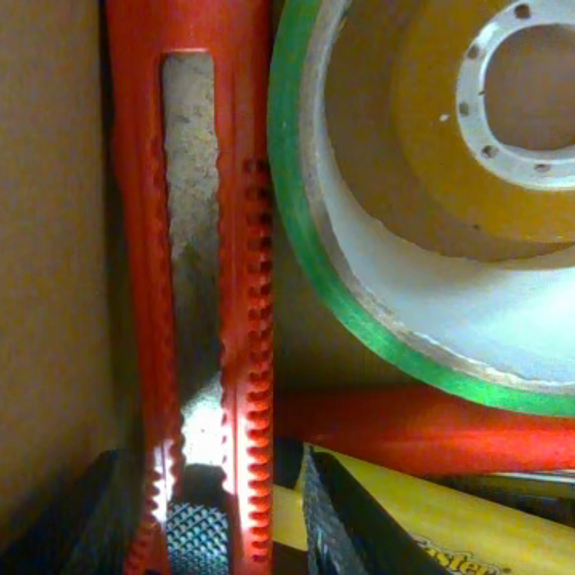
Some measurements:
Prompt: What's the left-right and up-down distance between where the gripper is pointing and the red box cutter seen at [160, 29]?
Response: Needs 0.009 metres to the left and 0.074 metres up to point at the red box cutter seen at [160, 29].

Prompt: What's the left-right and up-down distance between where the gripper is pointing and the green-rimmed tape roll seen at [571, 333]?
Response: Needs 0.066 metres to the right and 0.023 metres up to point at the green-rimmed tape roll seen at [571, 333].

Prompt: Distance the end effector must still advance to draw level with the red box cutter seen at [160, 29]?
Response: Around 0.017 metres forward.

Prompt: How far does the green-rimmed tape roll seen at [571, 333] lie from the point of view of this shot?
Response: The green-rimmed tape roll seen at [571, 333] sits about 0.096 metres away.

